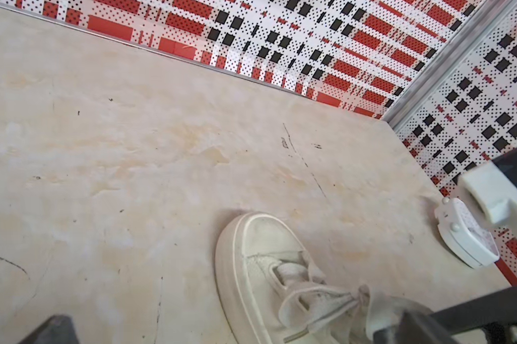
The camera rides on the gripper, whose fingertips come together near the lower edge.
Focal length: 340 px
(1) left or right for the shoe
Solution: right
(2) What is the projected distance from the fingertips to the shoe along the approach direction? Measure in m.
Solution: about 0.098 m
